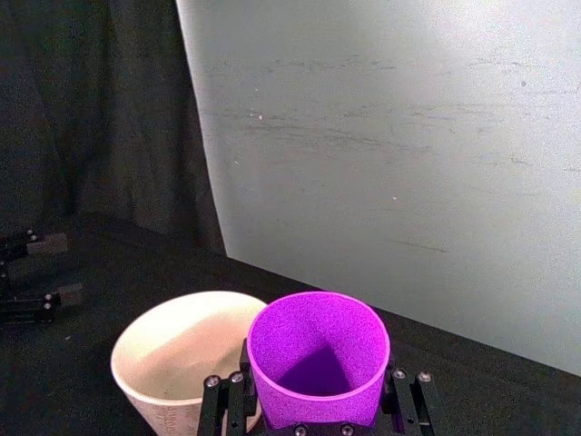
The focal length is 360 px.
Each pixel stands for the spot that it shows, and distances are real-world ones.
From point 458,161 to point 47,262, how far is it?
2.332 ft

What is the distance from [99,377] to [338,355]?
0.307m

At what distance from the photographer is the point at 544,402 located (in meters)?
0.310

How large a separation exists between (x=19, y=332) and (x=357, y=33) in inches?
26.68

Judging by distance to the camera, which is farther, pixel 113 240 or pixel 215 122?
pixel 215 122

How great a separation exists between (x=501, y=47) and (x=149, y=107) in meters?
0.710

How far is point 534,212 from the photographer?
0.571m

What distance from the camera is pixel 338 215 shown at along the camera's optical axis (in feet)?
2.579

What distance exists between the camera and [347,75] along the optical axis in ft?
2.199

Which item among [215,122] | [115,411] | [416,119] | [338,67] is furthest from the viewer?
[215,122]

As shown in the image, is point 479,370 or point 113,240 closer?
point 479,370

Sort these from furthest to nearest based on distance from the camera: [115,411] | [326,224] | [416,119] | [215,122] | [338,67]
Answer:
[215,122]
[326,224]
[338,67]
[416,119]
[115,411]

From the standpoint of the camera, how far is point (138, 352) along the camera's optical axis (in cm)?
30.3

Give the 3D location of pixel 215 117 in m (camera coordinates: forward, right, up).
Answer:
(0.895, -0.186, 0.253)

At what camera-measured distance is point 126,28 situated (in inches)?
30.11

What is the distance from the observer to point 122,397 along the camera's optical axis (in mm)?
333

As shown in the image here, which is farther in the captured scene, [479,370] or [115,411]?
[479,370]

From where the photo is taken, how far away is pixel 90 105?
2.560 feet

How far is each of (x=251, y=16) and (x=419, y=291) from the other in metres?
0.673

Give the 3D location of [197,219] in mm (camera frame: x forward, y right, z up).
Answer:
(889, -230, -2)

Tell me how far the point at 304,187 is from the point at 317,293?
66.7 cm

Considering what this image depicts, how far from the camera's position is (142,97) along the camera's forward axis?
2.694 feet

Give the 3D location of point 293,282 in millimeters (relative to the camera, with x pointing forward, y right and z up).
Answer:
(499, 5, -88)
